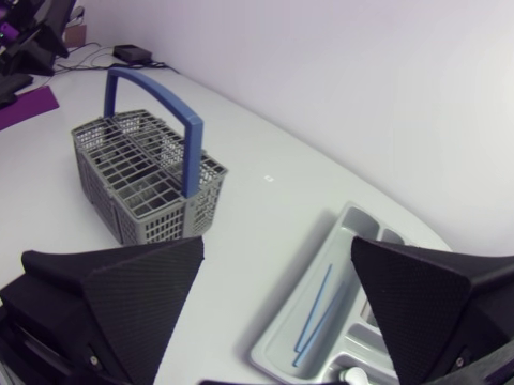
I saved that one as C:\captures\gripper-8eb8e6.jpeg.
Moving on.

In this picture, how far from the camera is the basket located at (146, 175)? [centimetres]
Approx. 26.9 cm.
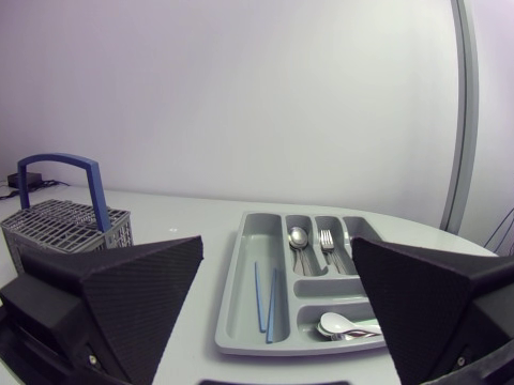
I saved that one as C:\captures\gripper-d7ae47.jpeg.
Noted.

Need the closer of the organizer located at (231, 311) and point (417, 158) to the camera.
The organizer located at (231, 311).
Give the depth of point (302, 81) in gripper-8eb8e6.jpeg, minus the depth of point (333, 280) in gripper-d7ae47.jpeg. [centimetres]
36.1 cm.
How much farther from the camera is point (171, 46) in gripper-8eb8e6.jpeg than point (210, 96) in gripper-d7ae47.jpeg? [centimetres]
17.2 cm.
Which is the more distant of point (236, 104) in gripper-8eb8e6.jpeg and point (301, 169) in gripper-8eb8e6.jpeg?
Point (236, 104) in gripper-8eb8e6.jpeg.
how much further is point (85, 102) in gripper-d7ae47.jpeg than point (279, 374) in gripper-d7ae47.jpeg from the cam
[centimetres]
Approx. 56.1 cm.
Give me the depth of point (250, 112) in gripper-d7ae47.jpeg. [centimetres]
Approx. 75.2 cm.
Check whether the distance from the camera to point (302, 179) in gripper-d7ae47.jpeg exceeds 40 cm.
Yes.
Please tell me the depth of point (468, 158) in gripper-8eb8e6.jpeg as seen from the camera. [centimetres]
Approx. 48.3 cm.
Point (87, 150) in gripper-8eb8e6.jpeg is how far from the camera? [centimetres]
Approx. 27.0 cm.
